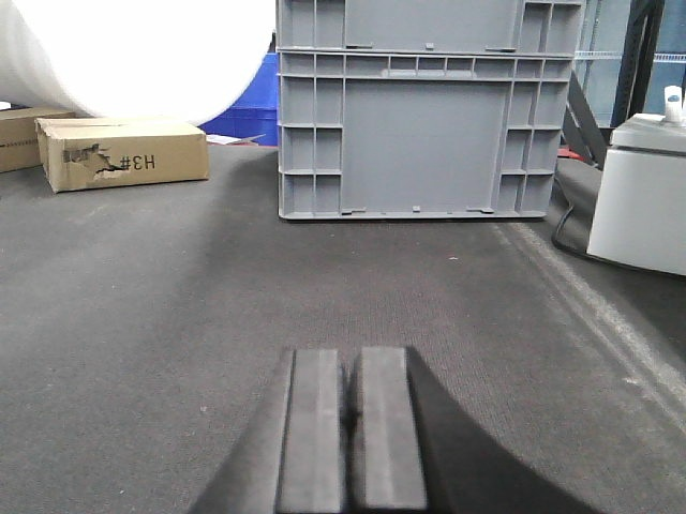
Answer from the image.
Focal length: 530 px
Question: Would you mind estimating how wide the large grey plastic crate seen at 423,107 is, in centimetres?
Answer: 21.9 cm

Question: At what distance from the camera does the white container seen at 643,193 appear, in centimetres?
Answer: 58.4 cm

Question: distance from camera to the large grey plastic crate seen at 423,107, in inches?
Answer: 28.4 in

